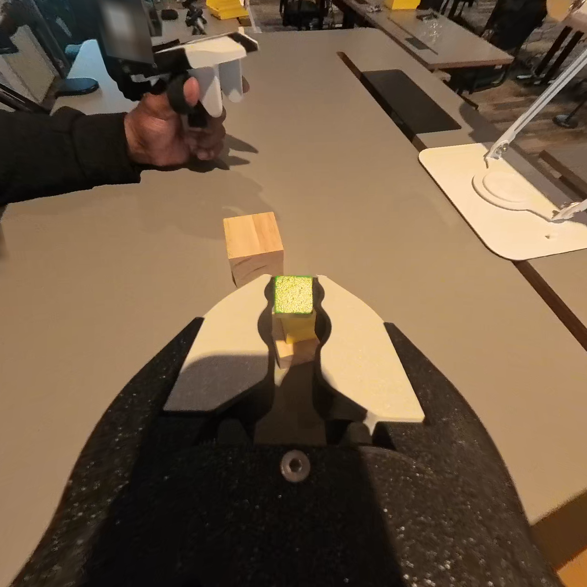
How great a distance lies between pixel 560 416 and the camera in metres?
0.207

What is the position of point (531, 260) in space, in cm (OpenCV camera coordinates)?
(28.2, -3.9, 29.1)

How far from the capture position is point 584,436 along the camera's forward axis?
7.89 inches

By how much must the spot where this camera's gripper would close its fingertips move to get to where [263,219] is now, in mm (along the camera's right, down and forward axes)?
(-29, -63, 100)

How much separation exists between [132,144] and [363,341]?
1.287ft

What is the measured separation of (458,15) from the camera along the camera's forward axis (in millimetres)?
3876

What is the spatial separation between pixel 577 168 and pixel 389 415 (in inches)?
72.52

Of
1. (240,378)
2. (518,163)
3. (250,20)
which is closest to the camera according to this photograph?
(240,378)

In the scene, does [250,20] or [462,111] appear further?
[250,20]

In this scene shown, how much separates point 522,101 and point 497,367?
14.961 ft

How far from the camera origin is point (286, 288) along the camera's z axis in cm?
12.6

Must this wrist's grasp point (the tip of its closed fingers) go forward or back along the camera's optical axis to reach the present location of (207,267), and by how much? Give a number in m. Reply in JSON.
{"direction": "forward", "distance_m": 0.129}

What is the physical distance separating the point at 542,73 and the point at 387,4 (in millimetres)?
2585

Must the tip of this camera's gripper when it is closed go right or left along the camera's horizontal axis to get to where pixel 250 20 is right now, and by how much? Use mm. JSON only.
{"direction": "left", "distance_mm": 322}

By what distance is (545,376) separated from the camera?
0.736ft

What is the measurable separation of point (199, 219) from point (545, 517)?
0.410m

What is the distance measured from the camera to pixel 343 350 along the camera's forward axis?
79mm

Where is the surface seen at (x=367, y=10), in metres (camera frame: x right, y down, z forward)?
(0.719, -2.733, 2.378)

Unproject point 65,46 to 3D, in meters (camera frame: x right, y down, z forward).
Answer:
(-2.371, -2.578, 2.565)

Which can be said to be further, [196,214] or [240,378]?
[196,214]

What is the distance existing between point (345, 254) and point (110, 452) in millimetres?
268

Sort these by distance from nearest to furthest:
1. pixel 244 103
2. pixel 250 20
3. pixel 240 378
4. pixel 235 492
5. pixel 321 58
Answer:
pixel 235 492 < pixel 240 378 < pixel 244 103 < pixel 321 58 < pixel 250 20

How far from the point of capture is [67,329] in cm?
23.2

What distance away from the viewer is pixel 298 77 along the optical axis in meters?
0.519

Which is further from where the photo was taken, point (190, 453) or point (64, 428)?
point (64, 428)

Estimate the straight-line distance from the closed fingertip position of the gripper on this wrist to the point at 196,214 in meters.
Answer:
0.228

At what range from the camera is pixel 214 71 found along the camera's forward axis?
247 mm
